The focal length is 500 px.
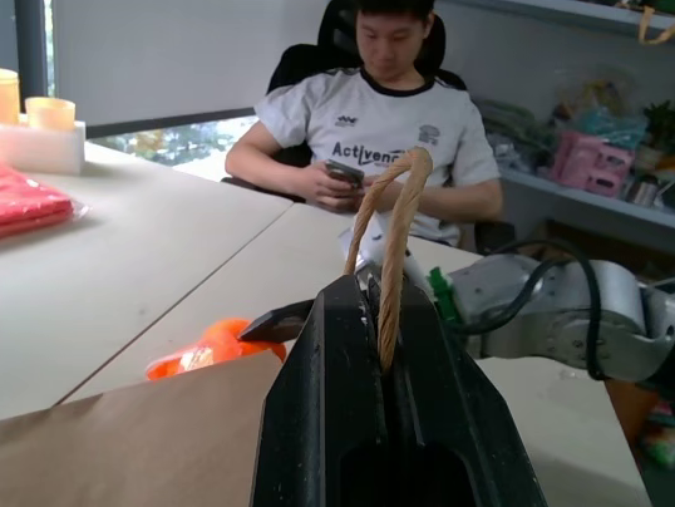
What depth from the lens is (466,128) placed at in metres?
1.07

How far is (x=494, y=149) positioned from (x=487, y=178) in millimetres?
428

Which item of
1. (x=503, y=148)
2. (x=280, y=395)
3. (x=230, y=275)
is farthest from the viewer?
(x=503, y=148)

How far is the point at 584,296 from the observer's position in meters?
0.30

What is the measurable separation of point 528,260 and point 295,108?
876mm

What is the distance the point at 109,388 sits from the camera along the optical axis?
0.33m

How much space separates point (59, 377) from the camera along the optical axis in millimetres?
329

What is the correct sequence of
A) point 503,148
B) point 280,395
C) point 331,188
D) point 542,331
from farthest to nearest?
point 503,148 > point 331,188 > point 542,331 > point 280,395

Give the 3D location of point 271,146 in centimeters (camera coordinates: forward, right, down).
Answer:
(117.3, -15.7, -25.7)

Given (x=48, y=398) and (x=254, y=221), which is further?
(x=254, y=221)

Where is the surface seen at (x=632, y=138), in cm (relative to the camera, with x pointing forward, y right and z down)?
(133.3, 78.3, -30.5)

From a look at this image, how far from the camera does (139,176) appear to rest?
28.69 inches

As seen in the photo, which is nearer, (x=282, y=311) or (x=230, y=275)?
(x=282, y=311)

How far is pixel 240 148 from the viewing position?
1.16 m

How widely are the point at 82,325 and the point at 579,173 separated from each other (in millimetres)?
1331

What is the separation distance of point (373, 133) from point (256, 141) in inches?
11.64

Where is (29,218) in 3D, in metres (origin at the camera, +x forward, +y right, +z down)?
(0.485, -0.314, -0.036)

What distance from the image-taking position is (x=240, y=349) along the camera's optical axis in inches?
12.83

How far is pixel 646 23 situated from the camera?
3.936 ft

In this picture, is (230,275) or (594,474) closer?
(594,474)

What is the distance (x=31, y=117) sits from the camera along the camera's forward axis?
62.9 centimetres
